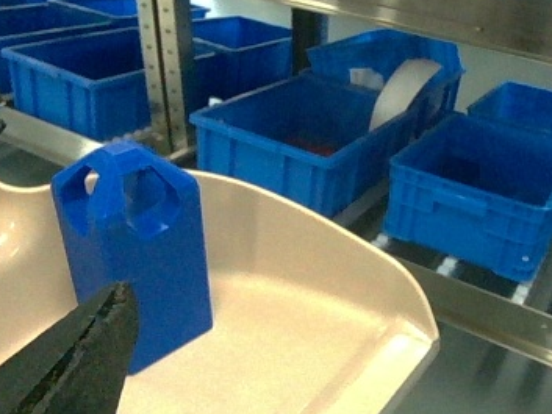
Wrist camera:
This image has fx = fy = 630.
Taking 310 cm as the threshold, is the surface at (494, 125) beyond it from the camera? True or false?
false
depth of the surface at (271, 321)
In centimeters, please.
Estimated at 31.0 cm.
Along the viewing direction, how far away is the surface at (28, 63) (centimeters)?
Its depth is about 162.8 cm.
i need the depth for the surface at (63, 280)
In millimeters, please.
I'd estimate 310 mm.
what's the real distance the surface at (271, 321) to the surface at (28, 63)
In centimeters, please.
Looks like 151.8 cm.
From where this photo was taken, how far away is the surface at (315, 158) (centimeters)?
Looks like 119.3 cm.
